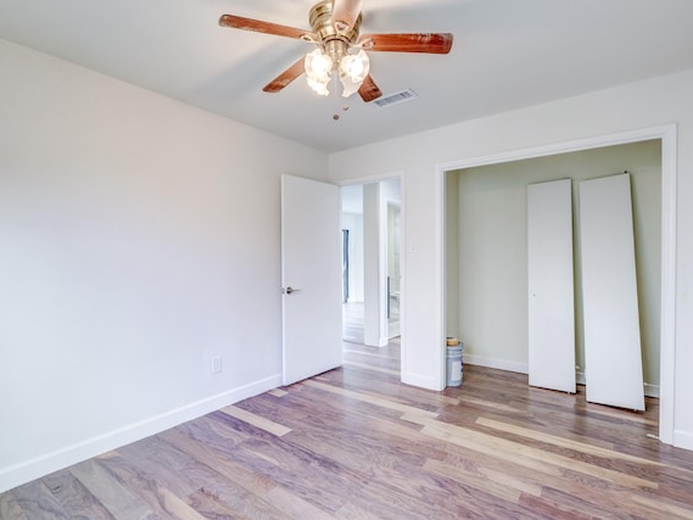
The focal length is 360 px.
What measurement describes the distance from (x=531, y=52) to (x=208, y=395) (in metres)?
3.30

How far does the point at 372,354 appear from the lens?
4.64 metres

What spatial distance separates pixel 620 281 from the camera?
3.14 m

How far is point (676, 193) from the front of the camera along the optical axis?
236 cm

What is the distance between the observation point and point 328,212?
153 inches

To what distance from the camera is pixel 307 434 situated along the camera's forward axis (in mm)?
2553

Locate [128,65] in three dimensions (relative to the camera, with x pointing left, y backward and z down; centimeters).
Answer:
(136, -216, -121)

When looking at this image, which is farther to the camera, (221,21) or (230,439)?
(230,439)

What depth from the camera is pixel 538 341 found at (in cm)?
353

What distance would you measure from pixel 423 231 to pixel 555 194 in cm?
135

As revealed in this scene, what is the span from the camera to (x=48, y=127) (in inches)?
80.8

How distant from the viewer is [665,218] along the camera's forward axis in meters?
2.40

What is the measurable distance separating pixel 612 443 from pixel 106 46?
3.98 metres

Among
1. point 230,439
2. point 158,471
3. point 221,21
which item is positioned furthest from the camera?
point 230,439

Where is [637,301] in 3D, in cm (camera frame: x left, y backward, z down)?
(-248, -313, 35)

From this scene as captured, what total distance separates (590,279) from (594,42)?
200 cm

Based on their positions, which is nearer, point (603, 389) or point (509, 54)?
point (509, 54)

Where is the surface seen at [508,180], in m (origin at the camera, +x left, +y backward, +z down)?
(-1.77, -3.96, -0.87)

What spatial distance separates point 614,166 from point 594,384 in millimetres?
1952

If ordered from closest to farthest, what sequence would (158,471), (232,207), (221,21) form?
(221,21) < (158,471) < (232,207)

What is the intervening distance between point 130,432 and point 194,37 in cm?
254

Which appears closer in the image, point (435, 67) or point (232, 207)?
point (435, 67)

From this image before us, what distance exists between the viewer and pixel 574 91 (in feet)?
8.68
